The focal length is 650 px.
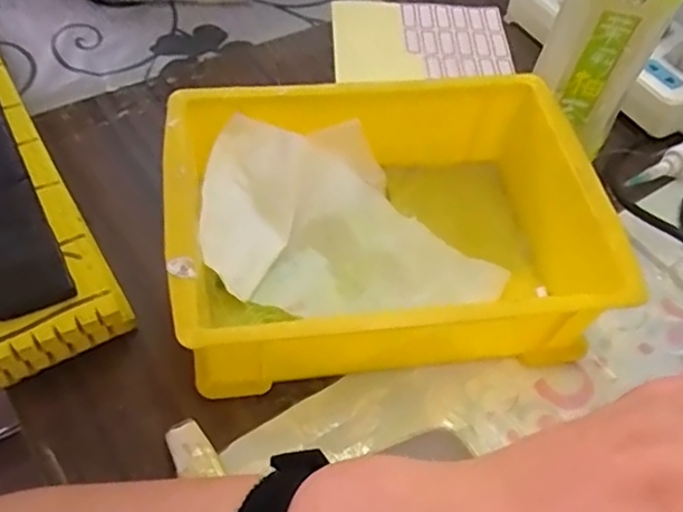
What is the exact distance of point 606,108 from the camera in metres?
0.434

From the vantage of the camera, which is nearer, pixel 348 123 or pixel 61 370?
pixel 61 370

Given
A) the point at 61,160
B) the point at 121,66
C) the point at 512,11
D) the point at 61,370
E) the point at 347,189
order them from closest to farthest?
the point at 61,370, the point at 347,189, the point at 61,160, the point at 121,66, the point at 512,11

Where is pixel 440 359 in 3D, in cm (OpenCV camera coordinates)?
(5.7, 6.1, 38.0)

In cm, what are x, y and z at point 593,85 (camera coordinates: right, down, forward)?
(15.5, -10.5, 41.7)

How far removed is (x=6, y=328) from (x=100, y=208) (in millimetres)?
136

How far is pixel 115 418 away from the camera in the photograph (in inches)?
14.08

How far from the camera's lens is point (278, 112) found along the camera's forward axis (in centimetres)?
41.7

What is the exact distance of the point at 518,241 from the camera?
437 mm

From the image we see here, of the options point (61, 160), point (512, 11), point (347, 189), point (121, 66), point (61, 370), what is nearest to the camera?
point (61, 370)

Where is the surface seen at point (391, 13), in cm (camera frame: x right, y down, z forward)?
(4.3, -21.3, 58.9)

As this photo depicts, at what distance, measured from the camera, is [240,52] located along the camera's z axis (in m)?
0.543

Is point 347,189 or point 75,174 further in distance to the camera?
point 75,174

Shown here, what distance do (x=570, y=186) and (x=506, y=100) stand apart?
8.2cm

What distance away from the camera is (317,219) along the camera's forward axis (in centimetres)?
41.2

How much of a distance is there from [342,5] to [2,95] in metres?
0.299

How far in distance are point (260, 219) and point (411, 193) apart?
0.107m

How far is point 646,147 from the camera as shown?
1.686ft

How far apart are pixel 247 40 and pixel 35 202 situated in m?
0.242

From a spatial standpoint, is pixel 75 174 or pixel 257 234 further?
pixel 75 174

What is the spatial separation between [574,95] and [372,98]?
129 millimetres

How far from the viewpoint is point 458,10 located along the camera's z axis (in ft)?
1.961

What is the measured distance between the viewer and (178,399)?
36.5cm
